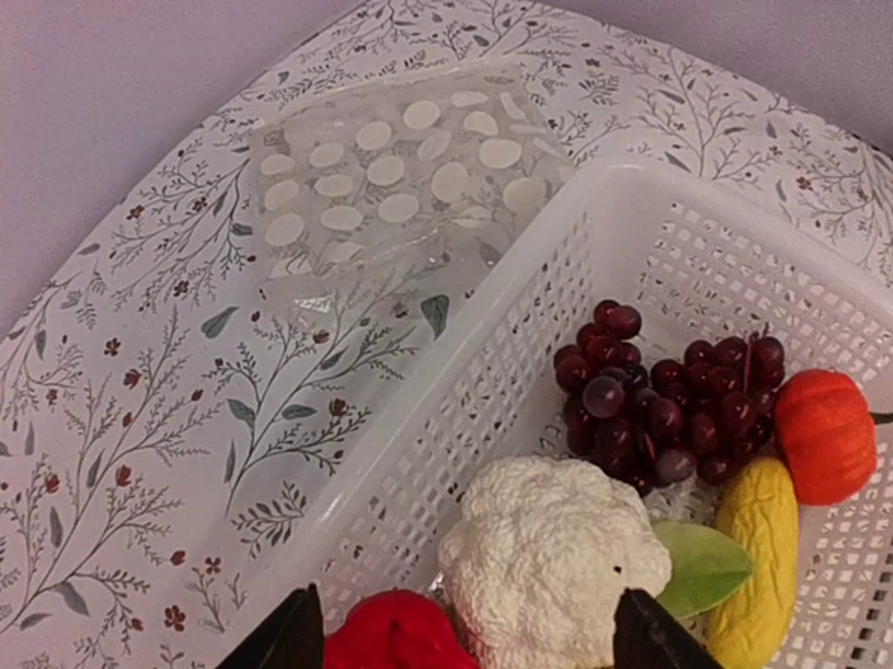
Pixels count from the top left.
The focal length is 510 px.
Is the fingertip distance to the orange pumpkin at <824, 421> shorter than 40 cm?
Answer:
Yes
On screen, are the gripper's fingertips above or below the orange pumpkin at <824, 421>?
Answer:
Below
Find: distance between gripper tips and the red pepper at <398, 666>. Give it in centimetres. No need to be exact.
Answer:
10 cm
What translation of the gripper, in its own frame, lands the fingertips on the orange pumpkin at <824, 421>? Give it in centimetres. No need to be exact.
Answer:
Right by 18 cm; down by 4 cm; forward by 12 cm
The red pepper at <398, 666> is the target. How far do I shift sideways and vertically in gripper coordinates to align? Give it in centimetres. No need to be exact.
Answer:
Left by 3 cm; down by 9 cm
